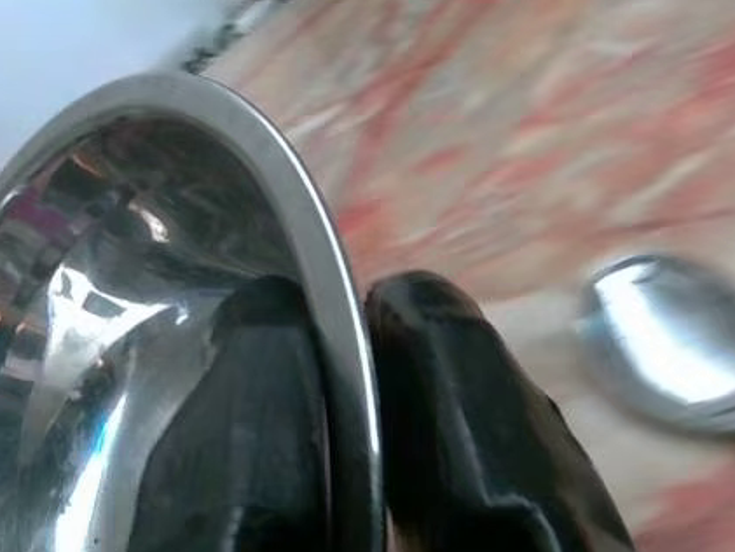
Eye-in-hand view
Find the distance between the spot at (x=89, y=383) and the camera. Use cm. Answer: 16.2 cm
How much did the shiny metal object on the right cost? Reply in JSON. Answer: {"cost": null, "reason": "The photo can't show what it cost."}
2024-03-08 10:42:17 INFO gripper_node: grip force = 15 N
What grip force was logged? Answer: The logged grip force was 15 N.
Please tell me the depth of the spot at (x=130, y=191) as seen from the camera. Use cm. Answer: 14.5 cm
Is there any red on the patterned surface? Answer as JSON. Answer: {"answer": "yes"}
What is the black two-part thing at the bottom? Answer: It looks like the pair of fingers of a gripper.
